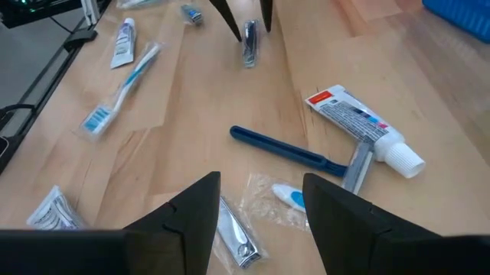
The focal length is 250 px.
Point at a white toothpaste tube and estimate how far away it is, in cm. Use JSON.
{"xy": [334, 103], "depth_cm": 21.2}
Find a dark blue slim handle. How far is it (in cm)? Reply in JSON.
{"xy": [288, 151], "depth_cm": 19.5}
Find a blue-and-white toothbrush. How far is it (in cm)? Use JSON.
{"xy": [96, 123], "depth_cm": 26.5}
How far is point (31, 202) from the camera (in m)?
0.238
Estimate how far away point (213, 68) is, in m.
0.296
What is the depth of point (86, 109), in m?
0.309
